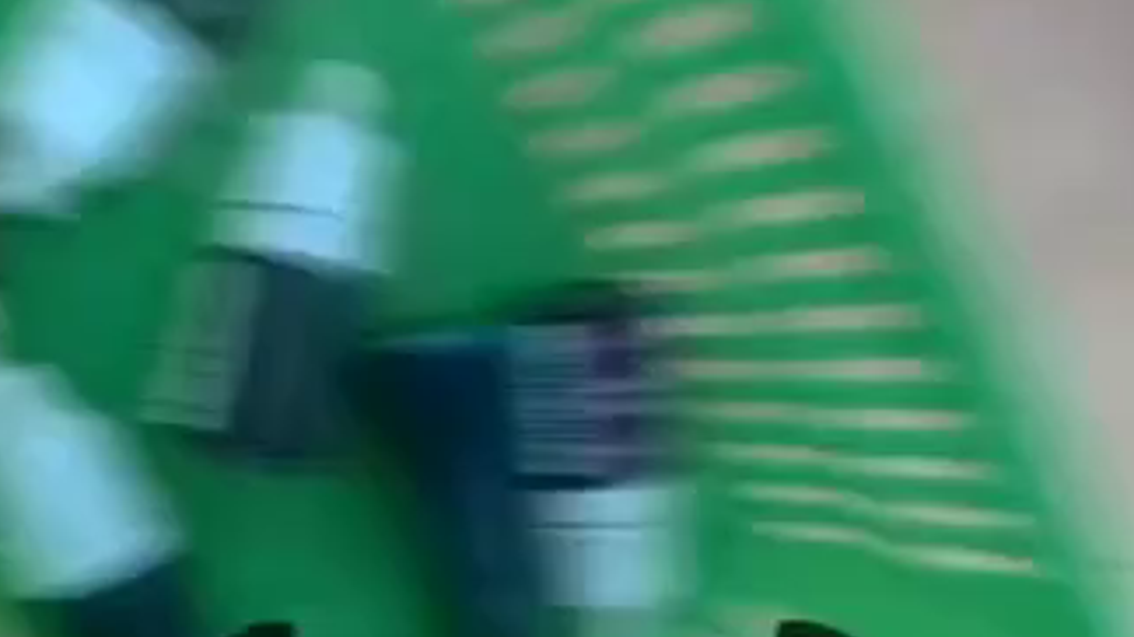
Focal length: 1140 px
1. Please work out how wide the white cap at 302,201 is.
Around 0.7 in
